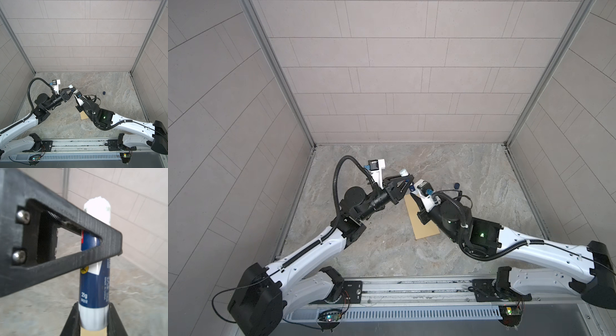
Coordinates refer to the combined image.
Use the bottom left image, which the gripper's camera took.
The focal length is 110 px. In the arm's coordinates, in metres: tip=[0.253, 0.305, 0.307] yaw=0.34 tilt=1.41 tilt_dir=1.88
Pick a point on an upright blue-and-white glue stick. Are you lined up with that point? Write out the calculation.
Upright blue-and-white glue stick: pixel (94, 286)
Going straight down, the gripper lands at: (92, 309)
Gap right in the image ~ -0.005 m
Gap up in the image ~ 0.002 m
Image right, in the arm's axes = (cos(yaw), sin(yaw)) = (cos(0.34), sin(0.34)) = (0.943, 0.333)
Image up, in the arm's axes = (-sin(yaw), cos(yaw)) = (-0.333, 0.943)
Move = gap right * image right + gap up * image up = -0.005 * (0.943, 0.333) + 0.002 * (-0.333, 0.943) = (-0.005, 0.000) m
Target = tip + move = (0.253, 0.305) + (-0.005, 0.000) = (0.248, 0.305) m
Distance to move = sqrt((-0.005)**2 + 0.000**2) = 0.005 m
Lined up (within 0.02 m)? 0.005 < 0.02, so yes
